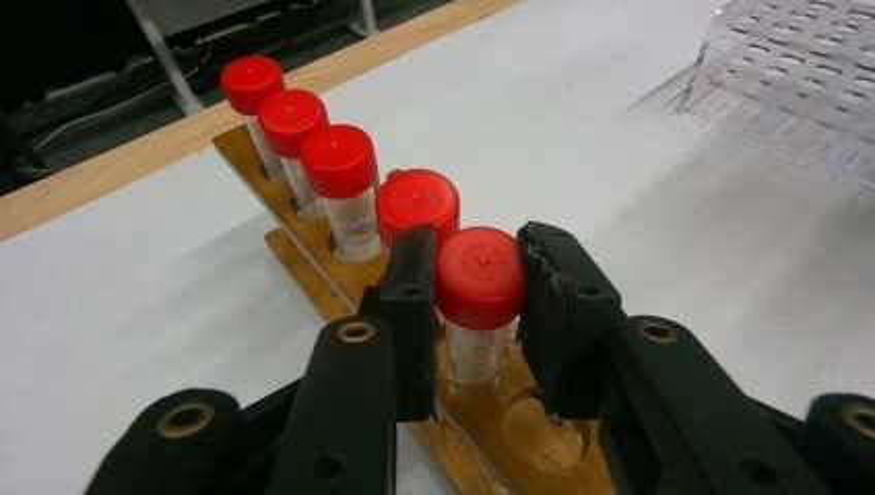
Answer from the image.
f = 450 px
1. Ignore everything else; how wide is the red screw cap at pixel (339, 159)? (Unit: mm) Tell me briefly.
20 mm
